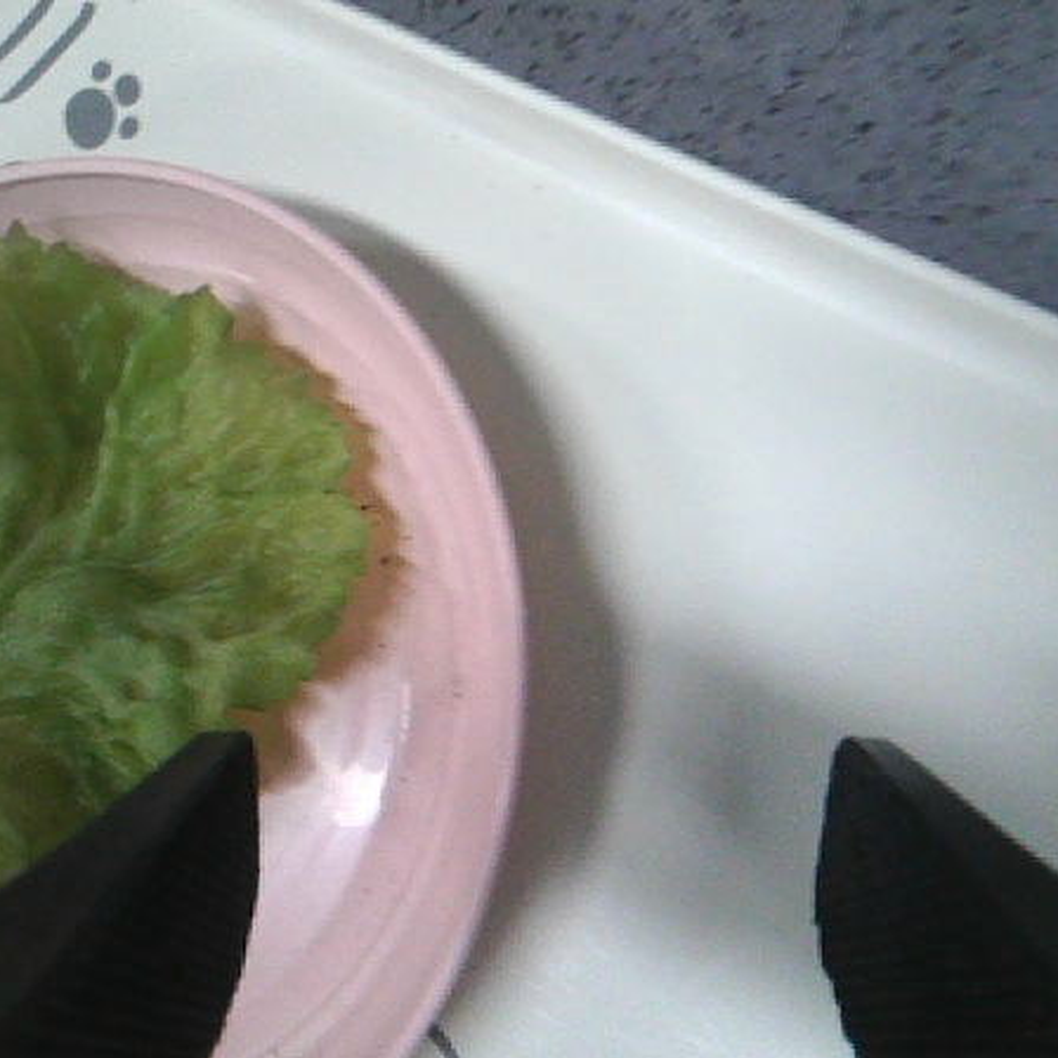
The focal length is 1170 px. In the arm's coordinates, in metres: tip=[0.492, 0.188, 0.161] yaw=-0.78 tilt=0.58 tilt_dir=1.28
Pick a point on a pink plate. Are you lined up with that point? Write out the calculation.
Pink plate: pixel (388, 815)
Where the gripper would land: (686, 771)
Error right in the image ≈ -0.057 m
Error up in the image ≈ -0.010 m
Image right, in the arm's axes = (cos(yaw), sin(yaw)) = (cos(-0.78), sin(-0.78)) = (0.711, -0.703)
Image up, in the arm's axes = (-sin(yaw), cos(yaw)) = (0.703, 0.711)
Move = error right × image right + error up × image up = -0.057 × (0.711, -0.703) + (-0.010) × (0.703, 0.711) = (-0.048, 0.033) m
New position = tip + move = (0.492, 0.188) + (-0.048, 0.033) = (0.444, 0.221) m
Length of the move = √((-0.048)² + 0.033²) = 0.058 m
Lined up (within 0.02 m)? 0.058 ≥ 0.02, so no
